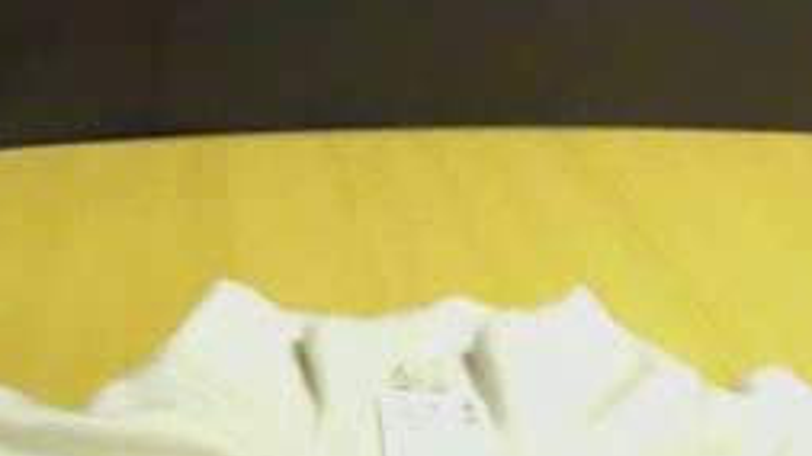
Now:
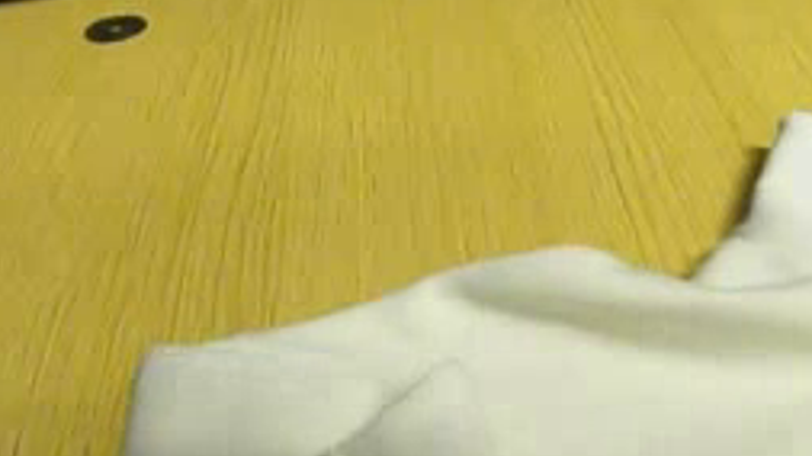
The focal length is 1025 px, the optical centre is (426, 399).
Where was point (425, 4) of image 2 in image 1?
[5, 194]
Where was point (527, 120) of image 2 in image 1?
[36, 290]
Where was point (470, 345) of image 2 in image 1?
out of view
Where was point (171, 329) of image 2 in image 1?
out of view
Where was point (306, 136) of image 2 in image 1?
out of view
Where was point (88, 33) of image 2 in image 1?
out of view
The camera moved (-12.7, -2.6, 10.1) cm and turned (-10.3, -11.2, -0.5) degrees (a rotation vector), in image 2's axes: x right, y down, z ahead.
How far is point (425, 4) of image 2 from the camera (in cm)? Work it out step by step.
In image 1: (5, 194)
Lens distortion: too large to triangulate
Depth ≈ 42.6 cm
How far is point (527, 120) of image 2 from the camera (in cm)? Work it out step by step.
In image 1: (36, 290)
Lens distortion: too large to triangulate
Depth ≈ 35.6 cm
